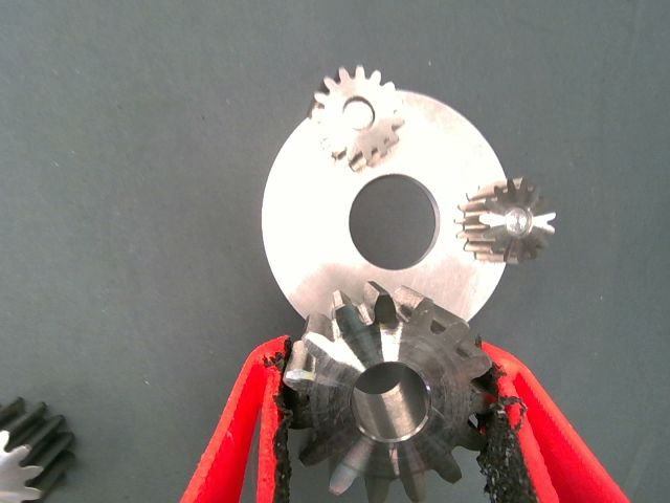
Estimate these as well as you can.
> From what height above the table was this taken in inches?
8.6 inches
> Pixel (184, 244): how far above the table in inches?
0.0 inches
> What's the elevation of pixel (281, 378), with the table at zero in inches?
5.4 inches
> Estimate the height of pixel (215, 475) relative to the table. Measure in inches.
6.1 inches
